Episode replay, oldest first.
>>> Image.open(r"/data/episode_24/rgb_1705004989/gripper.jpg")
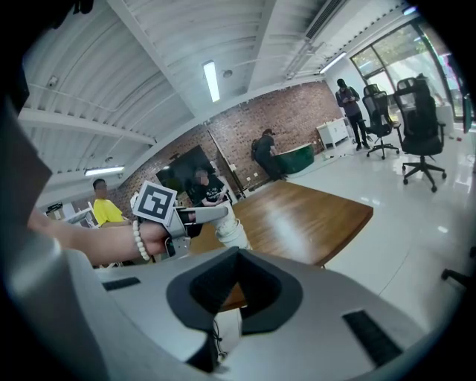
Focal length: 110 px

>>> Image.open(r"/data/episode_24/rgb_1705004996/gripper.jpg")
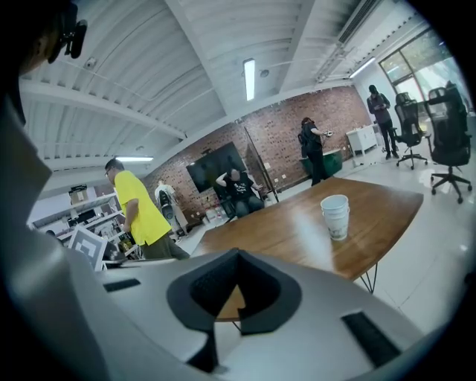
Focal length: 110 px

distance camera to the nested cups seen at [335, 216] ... 0.8 feet.
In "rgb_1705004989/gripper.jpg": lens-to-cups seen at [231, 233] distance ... 0.9 feet.
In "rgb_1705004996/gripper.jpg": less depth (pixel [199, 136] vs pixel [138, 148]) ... Pixel [138, 148].
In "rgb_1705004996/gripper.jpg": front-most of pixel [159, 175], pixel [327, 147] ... Pixel [327, 147].
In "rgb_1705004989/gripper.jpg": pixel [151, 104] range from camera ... 5.5 feet.
